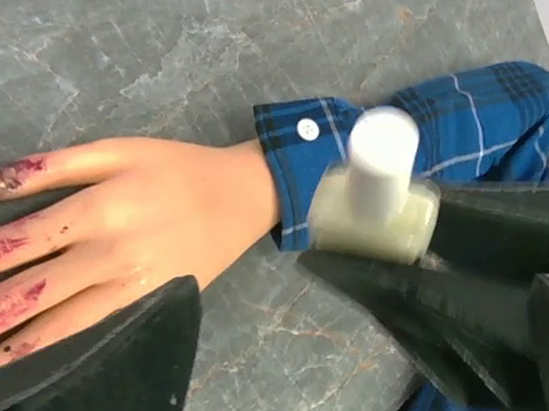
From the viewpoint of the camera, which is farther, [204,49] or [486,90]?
[486,90]

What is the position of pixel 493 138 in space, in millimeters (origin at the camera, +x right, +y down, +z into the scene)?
(171, -53, 436)

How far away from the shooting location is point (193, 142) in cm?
33.8

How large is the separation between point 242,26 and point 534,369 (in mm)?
290

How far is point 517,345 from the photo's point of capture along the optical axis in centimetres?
14.1

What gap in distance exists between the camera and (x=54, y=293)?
0.253m

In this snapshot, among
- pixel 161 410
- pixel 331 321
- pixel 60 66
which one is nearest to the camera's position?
pixel 161 410

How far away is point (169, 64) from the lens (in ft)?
1.112

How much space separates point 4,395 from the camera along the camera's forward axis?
0.085m

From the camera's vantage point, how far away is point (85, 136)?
0.304 meters

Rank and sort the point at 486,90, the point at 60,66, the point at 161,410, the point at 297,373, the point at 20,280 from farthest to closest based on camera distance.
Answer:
1. the point at 486,90
2. the point at 297,373
3. the point at 60,66
4. the point at 20,280
5. the point at 161,410

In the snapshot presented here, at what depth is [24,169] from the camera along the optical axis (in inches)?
10.48

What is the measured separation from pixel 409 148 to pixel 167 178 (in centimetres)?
17.2

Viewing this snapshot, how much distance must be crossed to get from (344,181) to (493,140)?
1.044 feet

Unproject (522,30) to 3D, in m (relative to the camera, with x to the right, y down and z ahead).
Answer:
(0.271, -0.193, 0.605)

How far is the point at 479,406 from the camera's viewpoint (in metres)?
0.181

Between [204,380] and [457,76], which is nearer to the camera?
[204,380]

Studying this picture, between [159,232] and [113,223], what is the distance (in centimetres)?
2.0

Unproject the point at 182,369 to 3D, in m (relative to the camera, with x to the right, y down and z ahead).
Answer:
(-0.021, 0.038, 0.140)

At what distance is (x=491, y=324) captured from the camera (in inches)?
5.70

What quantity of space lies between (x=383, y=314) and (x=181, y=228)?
0.132 meters

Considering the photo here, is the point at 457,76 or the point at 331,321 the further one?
the point at 457,76

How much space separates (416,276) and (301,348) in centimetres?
20.5
